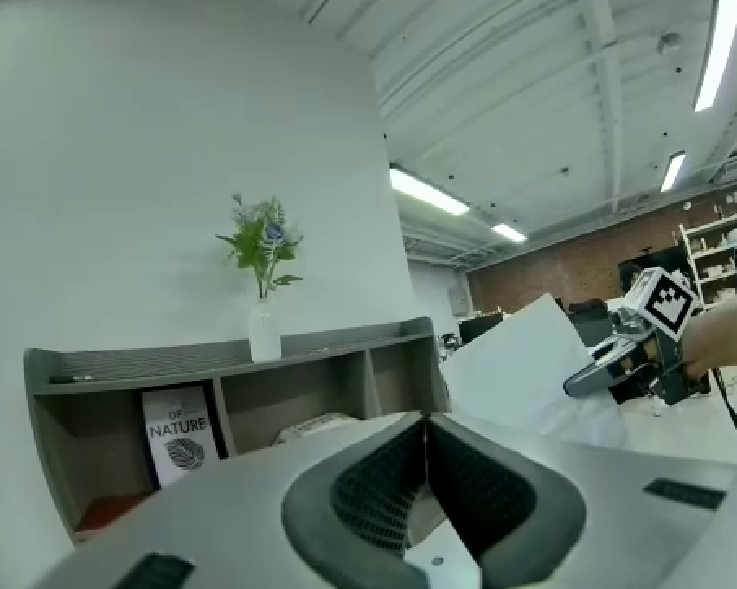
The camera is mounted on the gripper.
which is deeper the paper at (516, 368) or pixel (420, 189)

pixel (420, 189)

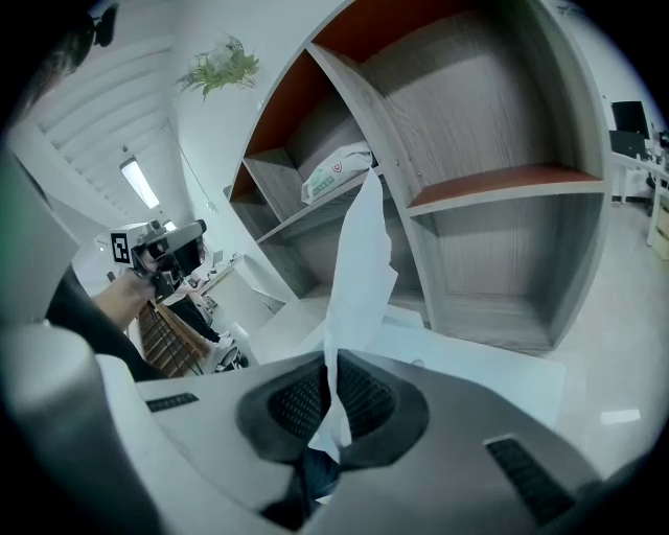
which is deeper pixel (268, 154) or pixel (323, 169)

pixel (268, 154)

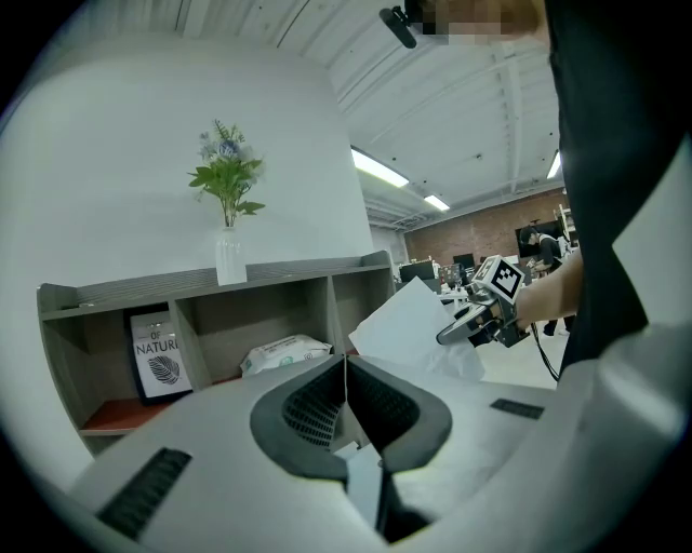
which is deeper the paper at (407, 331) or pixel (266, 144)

pixel (266, 144)

